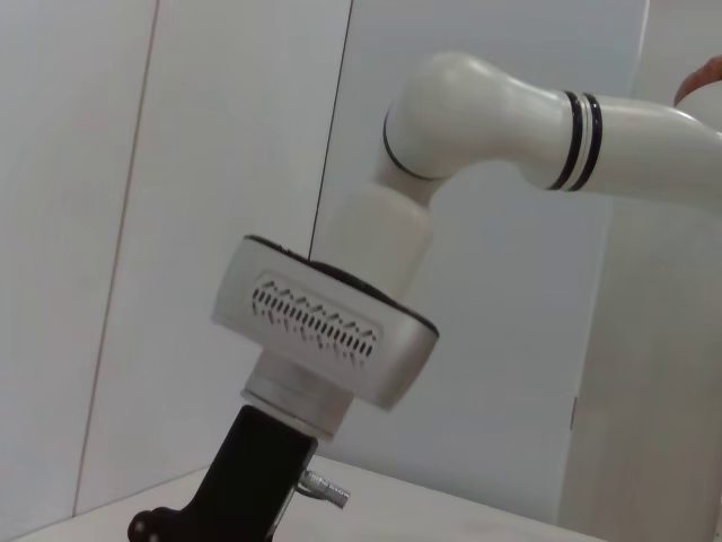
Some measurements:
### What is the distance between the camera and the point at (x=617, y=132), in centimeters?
Roughly 43.1 centimeters.

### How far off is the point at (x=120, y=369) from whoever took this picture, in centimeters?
64.4 centimeters or so.

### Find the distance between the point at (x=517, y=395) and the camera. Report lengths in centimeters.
About 91.0 centimeters from the camera.

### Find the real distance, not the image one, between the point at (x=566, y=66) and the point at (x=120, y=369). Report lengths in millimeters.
Somewhere around 669 millimeters.

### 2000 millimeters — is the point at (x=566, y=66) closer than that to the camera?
Yes

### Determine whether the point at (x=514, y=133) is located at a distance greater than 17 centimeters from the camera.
Yes

